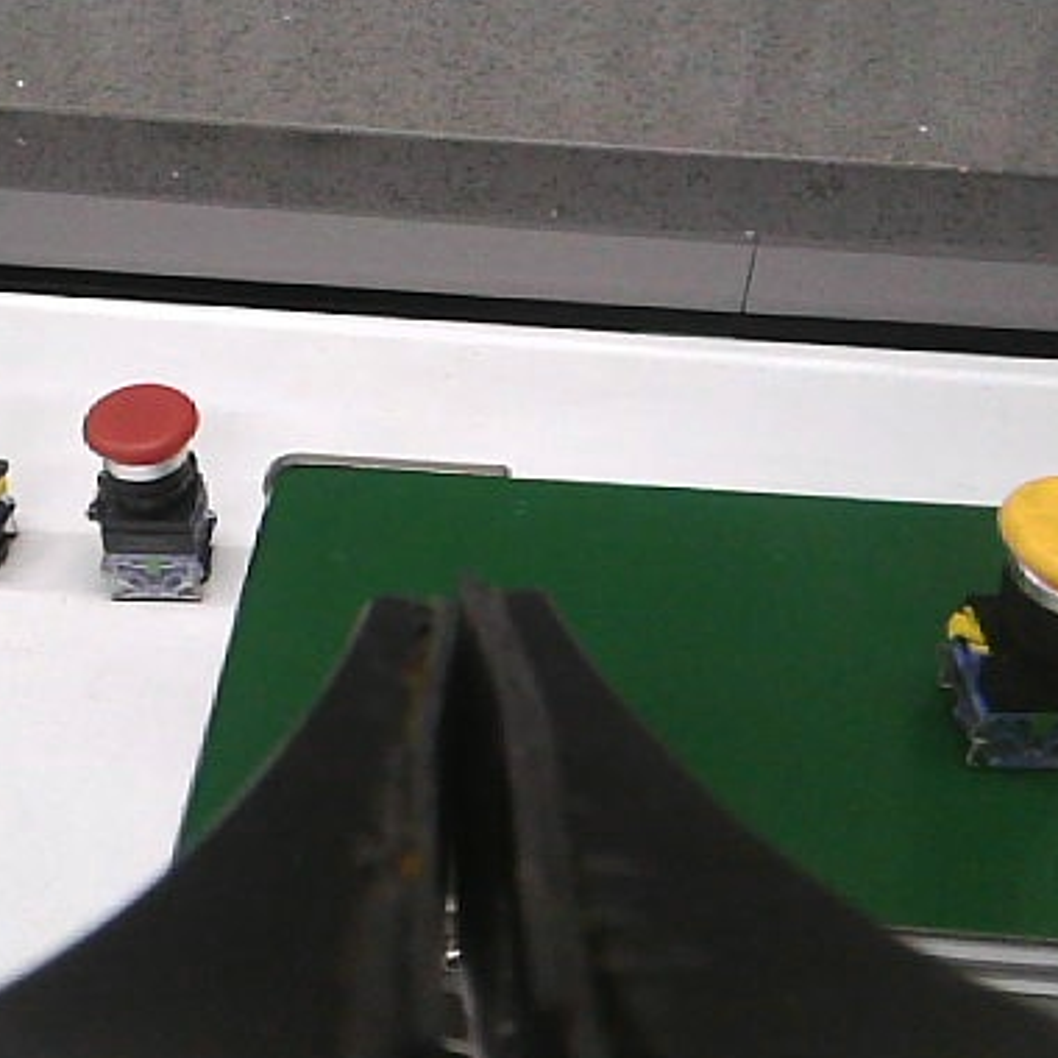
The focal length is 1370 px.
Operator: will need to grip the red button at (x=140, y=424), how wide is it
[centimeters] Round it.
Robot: 4
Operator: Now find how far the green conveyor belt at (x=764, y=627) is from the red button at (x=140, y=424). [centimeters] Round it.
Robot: 21
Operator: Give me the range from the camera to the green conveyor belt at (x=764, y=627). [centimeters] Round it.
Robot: 40
